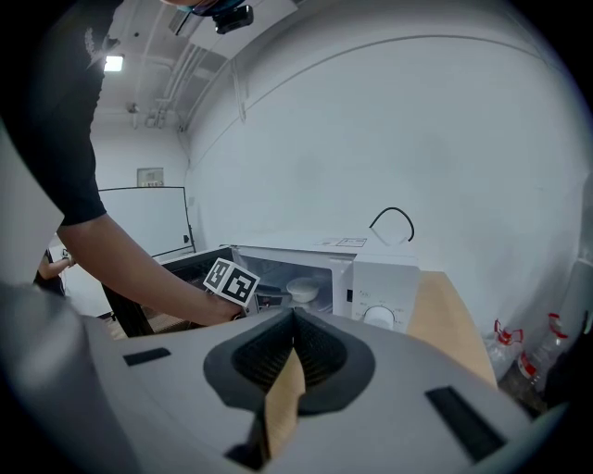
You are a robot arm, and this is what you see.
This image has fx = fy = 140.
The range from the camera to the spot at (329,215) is 30.1 in.
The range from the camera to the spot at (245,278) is 9.5 in.
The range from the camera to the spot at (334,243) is 9.6 in.
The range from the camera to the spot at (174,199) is 58.5 in.
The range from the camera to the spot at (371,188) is 24.1 in.
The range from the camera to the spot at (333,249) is 8.6 in.
